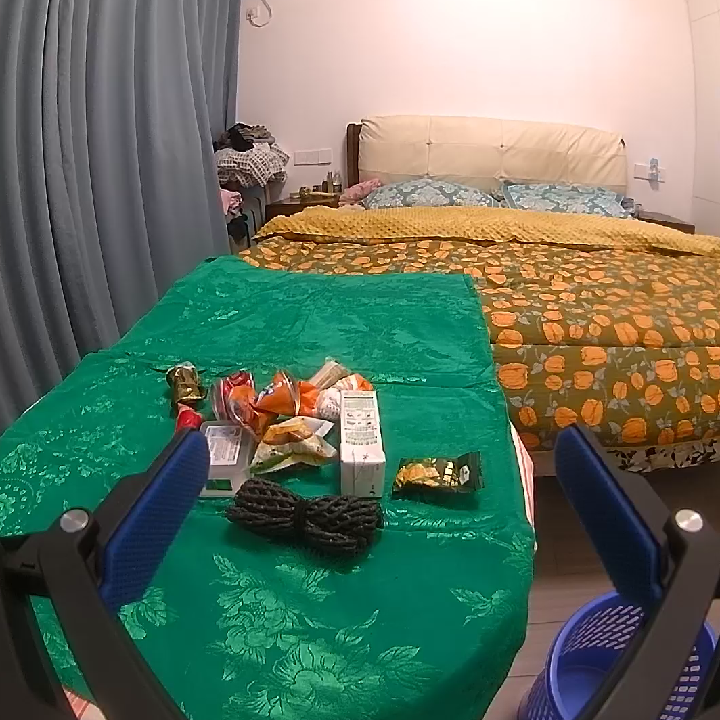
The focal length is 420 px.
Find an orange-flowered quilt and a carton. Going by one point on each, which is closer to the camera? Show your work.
Orange-flowered quilt: at (651, 345), depth ≈ 64.9 cm
Carton: at (361, 443), depth ≈ 36.6 cm
Depths: 36.6 < 64.9
Closer: carton
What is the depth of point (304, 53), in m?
2.329
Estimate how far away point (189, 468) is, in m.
0.102
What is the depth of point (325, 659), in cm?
20.7
